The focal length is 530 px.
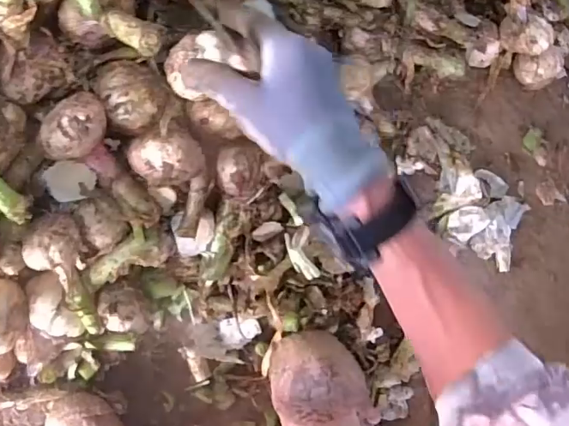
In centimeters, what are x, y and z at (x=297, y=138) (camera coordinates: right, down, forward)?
(0.8, -4.4, 31.2)

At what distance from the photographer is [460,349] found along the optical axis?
0.307 meters

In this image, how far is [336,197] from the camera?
31.7 centimetres

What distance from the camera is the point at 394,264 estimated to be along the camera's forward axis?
320mm

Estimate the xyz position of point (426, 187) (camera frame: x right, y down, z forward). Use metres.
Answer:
(0.155, -0.031, 0.565)

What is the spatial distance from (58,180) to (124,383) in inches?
8.64

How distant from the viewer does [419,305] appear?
1.039ft

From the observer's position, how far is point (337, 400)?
1.578ft

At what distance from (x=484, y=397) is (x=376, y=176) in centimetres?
15.1

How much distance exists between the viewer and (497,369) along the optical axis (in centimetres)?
30.0

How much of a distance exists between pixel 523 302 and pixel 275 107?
41.7 cm

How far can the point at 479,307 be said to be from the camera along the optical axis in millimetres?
311

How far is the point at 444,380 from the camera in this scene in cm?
31.9

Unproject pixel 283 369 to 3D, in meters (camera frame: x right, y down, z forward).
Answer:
(0.001, 0.147, 0.481)

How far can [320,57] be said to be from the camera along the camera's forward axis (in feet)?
1.028
